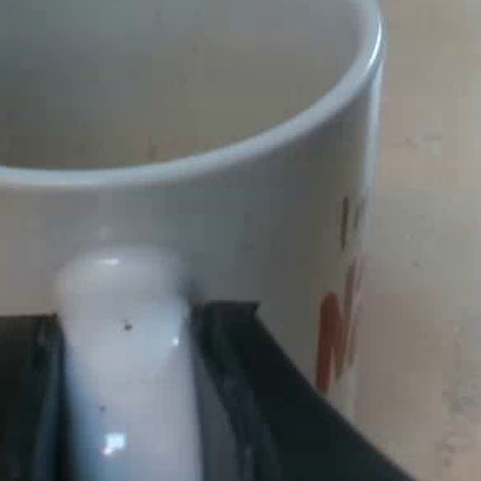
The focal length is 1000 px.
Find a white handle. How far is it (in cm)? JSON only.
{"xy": [134, 438], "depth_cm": 10.0}
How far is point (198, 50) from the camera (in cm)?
19.1
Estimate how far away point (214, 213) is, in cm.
13.0
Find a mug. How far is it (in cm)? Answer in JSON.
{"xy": [116, 111], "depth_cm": 19.6}
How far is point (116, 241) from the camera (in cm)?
12.9
